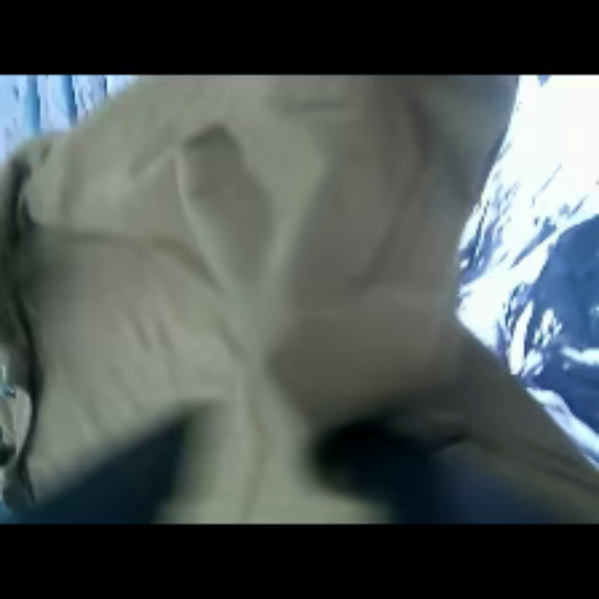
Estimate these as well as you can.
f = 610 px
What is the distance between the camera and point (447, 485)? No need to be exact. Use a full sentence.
Point (447, 485) sits 13 cm from the camera.
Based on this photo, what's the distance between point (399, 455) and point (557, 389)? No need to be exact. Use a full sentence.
Between point (399, 455) and point (557, 389), the distance is 12 cm.
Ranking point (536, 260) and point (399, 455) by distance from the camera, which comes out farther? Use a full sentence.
Out of point (536, 260) and point (399, 455), the one further from the camera is point (536, 260).
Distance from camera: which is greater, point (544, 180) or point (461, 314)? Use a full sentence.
Of the two, point (544, 180) and point (461, 314), the farther is point (461, 314).
